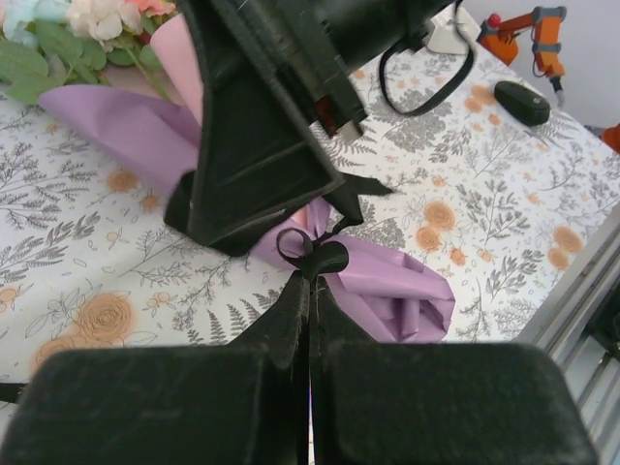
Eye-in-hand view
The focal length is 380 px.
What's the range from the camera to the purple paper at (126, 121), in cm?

I'd say 34.4 cm.

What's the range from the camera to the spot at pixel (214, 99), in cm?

I'd say 14.2 cm.

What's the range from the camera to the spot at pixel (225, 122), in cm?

I'd say 15.1 cm.

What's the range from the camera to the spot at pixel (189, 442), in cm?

I'd say 2.9 cm.

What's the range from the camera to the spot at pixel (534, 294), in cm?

I'd say 42.6 cm.

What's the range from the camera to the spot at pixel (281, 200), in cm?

I'd say 17.0 cm.

